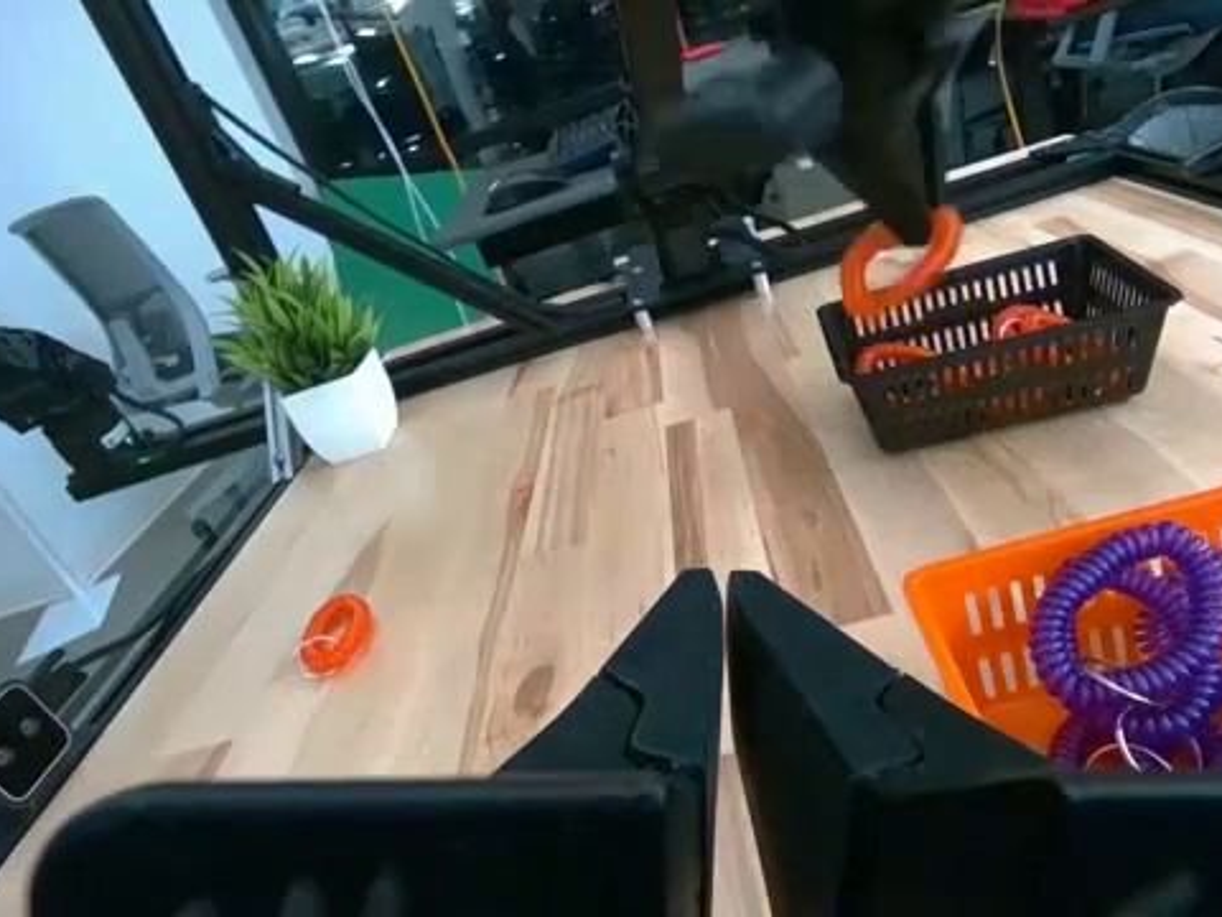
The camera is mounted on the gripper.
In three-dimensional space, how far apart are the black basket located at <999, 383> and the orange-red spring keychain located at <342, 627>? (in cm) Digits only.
36.2
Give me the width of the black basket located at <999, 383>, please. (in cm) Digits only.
15.0
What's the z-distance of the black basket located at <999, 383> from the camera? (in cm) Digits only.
40.0
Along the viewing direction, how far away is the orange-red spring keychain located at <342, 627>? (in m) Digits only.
0.445
